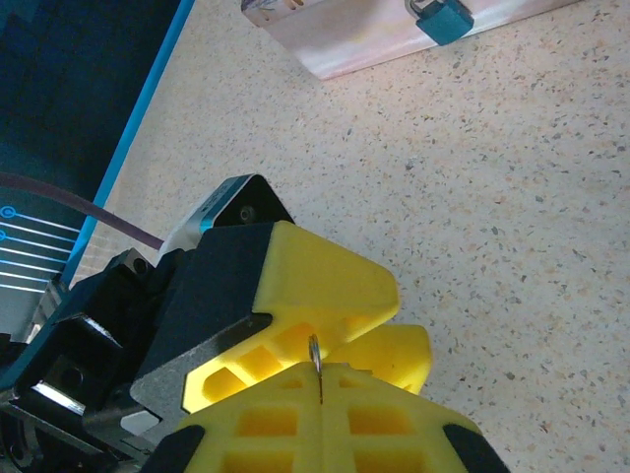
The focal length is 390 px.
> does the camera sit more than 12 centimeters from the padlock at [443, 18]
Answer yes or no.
Yes
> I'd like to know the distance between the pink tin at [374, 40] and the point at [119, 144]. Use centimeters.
Approx. 50.0 centimeters
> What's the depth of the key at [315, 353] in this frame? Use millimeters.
Approx. 92 millimeters
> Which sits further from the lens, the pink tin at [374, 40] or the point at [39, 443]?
The pink tin at [374, 40]
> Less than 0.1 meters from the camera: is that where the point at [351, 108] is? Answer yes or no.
No
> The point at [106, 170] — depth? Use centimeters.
Approx. 62.6 centimeters
